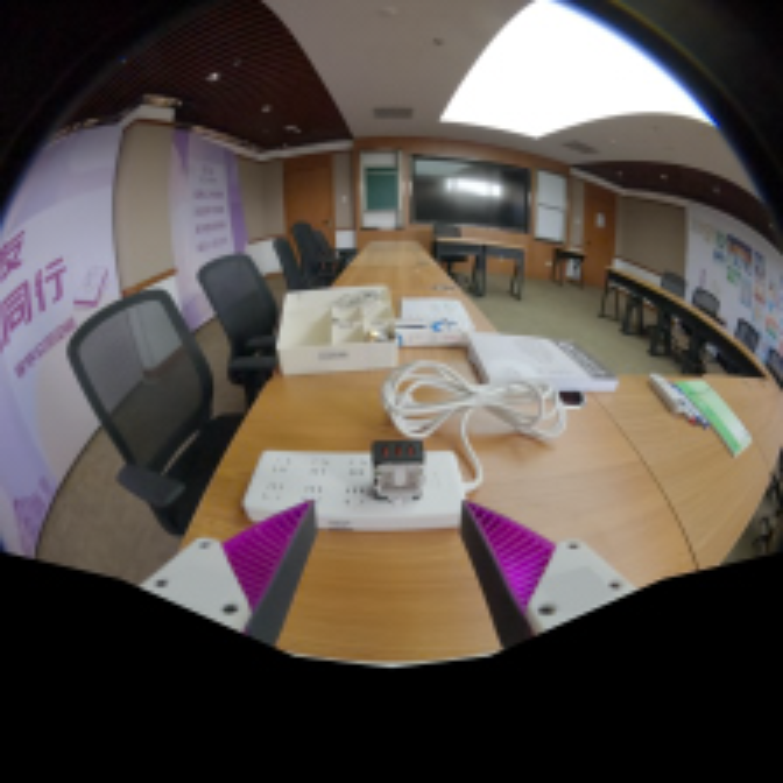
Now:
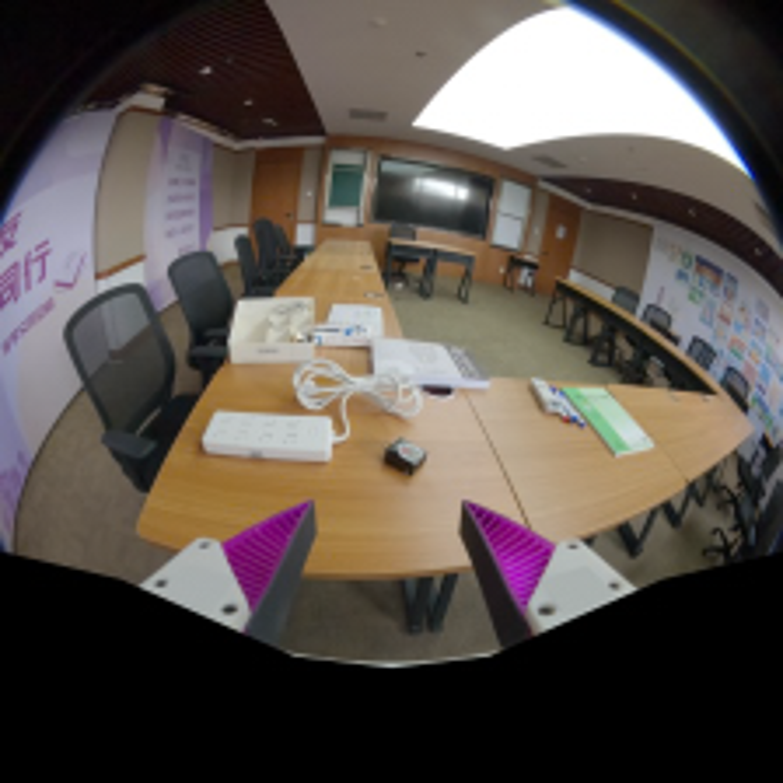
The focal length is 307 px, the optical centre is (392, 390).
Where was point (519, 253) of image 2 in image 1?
[563, 245]
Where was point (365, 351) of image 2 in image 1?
[460, 350]
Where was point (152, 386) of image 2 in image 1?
[185, 407]
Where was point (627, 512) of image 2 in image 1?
[745, 518]
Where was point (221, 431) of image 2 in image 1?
[275, 488]
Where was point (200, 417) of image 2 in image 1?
[242, 462]
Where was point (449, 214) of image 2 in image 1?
[488, 211]
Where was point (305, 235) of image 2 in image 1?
[346, 242]
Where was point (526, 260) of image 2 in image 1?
[571, 251]
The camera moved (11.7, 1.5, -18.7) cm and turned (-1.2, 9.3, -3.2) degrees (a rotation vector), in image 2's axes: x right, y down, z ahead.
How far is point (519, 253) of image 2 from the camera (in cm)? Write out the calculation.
In image 1: (563, 245)
Lens distortion: too large to triangulate
Depth ~ 565.3 cm
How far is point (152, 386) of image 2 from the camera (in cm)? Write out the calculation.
In image 1: (185, 407)
Lens distortion: too large to triangulate
Depth ~ 90.3 cm
